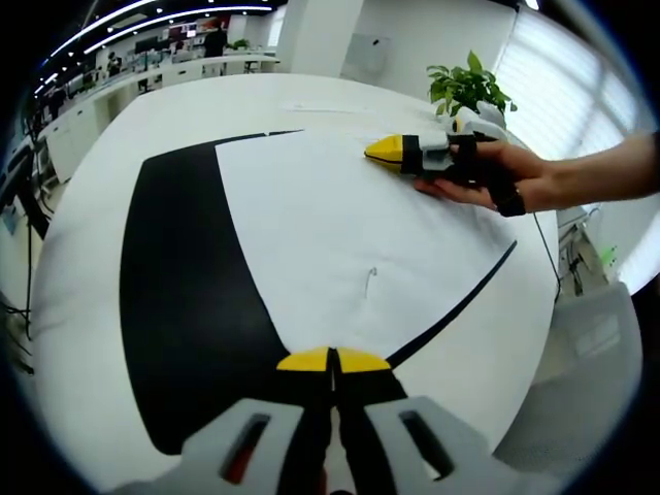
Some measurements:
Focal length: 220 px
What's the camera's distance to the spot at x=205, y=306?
The camera is separated from the spot at x=205, y=306 by 0.121 metres.
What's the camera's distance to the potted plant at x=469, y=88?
The camera is separated from the potted plant at x=469, y=88 by 0.533 metres.
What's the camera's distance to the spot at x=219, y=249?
The camera is separated from the spot at x=219, y=249 by 0.149 metres.
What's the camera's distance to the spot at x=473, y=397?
The camera is separated from the spot at x=473, y=397 by 0.115 metres.
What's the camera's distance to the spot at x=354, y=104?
The camera is separated from the spot at x=354, y=104 by 0.499 metres.
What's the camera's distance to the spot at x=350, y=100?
The camera is separated from the spot at x=350, y=100 by 0.525 metres.
